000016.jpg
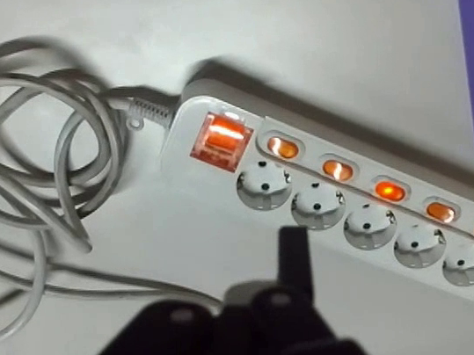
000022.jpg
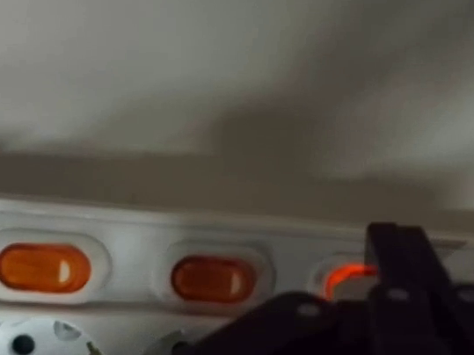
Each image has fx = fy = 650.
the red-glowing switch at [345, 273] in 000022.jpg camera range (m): 0.171
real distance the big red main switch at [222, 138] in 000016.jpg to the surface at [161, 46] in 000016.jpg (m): 0.078
